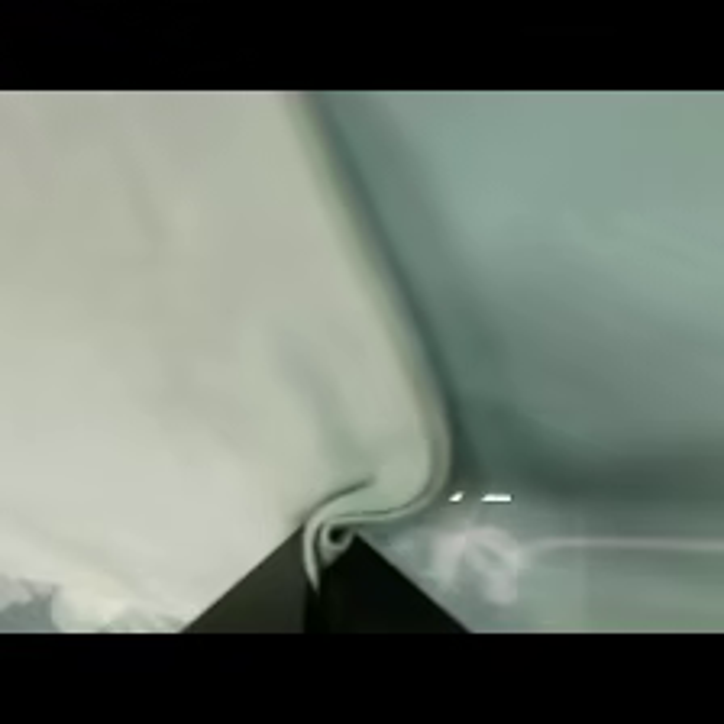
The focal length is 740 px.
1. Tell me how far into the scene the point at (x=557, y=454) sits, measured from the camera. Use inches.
6.0 inches
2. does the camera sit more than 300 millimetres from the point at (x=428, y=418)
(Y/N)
N
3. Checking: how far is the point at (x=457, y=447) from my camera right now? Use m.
0.167 metres
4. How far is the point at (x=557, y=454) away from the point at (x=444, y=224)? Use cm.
5.4 centimetres
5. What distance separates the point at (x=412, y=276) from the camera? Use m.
0.146 metres
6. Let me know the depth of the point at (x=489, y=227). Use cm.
13.1 centimetres
